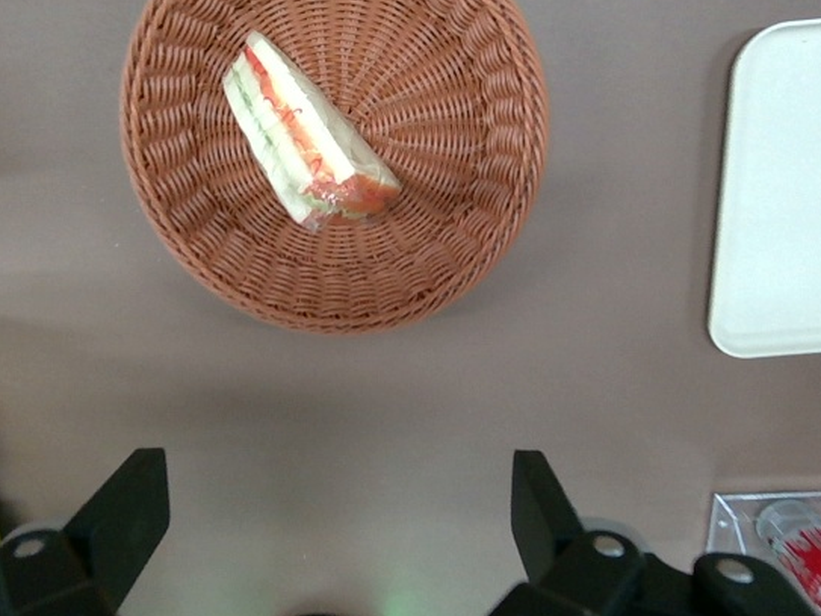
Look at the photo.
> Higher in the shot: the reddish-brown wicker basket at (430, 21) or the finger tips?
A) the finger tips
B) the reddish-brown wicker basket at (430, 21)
B
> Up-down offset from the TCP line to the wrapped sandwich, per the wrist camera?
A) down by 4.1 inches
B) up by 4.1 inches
B
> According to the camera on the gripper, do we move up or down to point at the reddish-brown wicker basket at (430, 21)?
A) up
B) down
A
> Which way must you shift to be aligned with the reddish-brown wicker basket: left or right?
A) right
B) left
A
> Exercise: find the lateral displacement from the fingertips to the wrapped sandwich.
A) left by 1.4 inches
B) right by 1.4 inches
A
